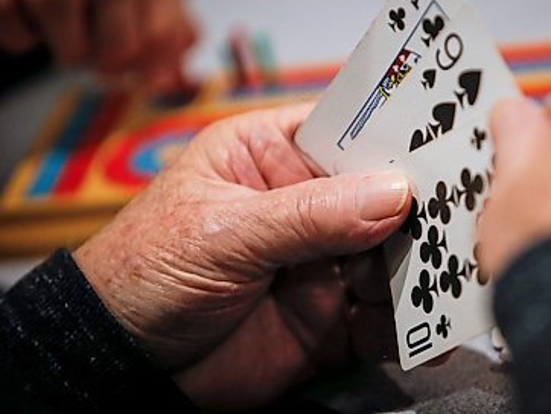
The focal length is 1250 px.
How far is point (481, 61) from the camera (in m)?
0.39
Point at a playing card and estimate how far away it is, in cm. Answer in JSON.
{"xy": [442, 248], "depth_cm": 40.0}
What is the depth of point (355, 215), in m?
0.40
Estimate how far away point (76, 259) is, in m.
0.43
